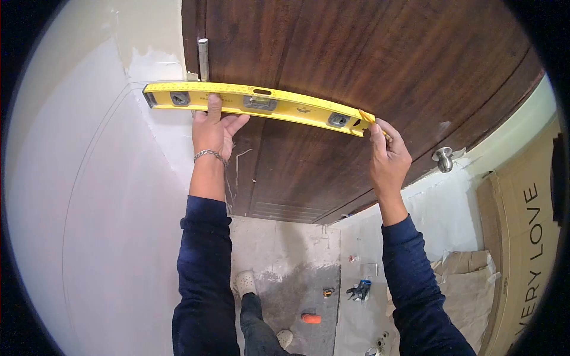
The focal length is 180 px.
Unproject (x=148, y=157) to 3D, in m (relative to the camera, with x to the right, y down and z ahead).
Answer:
(-0.379, -0.060, 0.399)

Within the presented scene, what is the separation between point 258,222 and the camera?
48.96 inches

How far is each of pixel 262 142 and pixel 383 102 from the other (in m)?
0.291

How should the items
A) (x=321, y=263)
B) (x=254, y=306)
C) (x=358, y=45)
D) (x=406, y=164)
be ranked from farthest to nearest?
1. (x=321, y=263)
2. (x=254, y=306)
3. (x=406, y=164)
4. (x=358, y=45)

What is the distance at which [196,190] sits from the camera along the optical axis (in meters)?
0.262

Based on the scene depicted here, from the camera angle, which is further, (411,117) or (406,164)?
(411,117)

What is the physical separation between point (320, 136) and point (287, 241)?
1.004 metres

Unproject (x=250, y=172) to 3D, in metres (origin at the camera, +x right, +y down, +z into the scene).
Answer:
(-0.117, -0.023, 0.594)

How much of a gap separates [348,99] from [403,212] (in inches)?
8.91

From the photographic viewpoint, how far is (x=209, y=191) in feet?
0.882

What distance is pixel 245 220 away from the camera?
119.9 cm

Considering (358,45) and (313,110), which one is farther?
(313,110)

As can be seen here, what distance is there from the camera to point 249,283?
40.84 inches

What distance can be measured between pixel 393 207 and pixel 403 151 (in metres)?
0.096

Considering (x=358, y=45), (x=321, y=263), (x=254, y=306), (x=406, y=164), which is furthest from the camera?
(x=321, y=263)

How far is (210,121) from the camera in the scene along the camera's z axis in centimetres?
27.4

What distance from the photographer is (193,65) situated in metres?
0.229

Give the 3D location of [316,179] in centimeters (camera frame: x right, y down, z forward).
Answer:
(10.4, 0.0, 62.2)

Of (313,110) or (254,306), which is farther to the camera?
(254,306)

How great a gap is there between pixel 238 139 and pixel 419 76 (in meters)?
0.414

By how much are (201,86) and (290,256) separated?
1187 mm

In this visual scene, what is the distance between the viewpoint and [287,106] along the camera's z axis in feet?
1.007

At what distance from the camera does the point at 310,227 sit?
1313 millimetres
